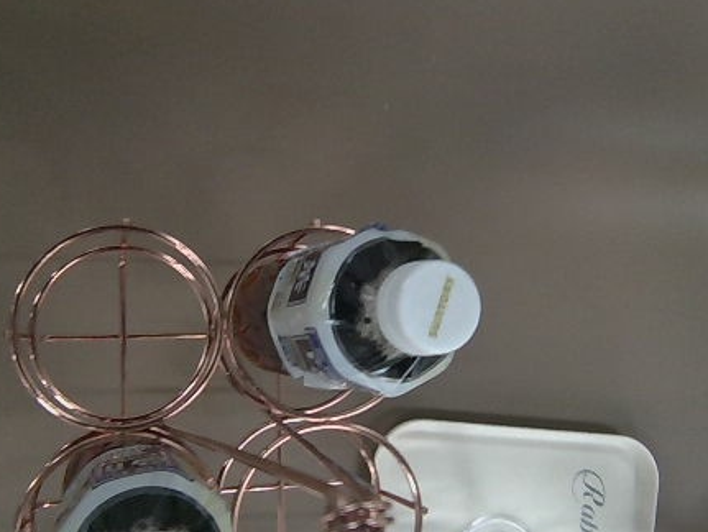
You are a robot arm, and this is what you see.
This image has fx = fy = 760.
Point (707, 146) is farther from the camera than point (243, 128) by 8.4cm.
Relative to the camera, point (413, 406) sits at a depth of 55.6cm.
Measured from the camera, point (528, 137) is 58.0cm away.
Relative to the camera, point (291, 429) sits at a depth of 52.8cm.
Measured in 3D, the distance from point (528, 137) to point (413, 406) is 21.7cm.
The direct distance between point (291, 429) and point (243, 128) works out to 21.2cm.
The range from the camera to point (605, 391) is 59.2cm.
